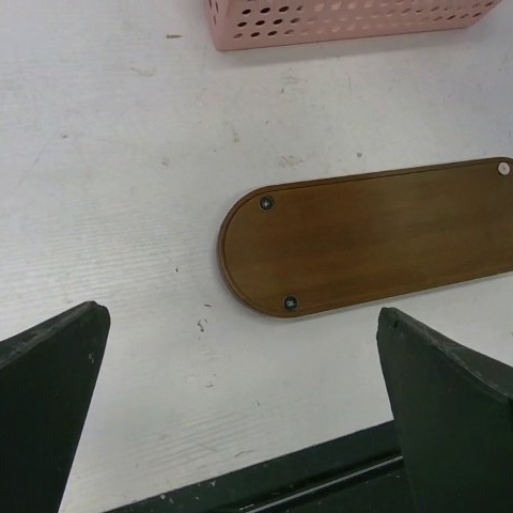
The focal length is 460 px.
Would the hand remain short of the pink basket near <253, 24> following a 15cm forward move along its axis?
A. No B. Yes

B

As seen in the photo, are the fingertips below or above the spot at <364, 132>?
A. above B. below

B

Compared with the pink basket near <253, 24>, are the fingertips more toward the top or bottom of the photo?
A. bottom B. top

A

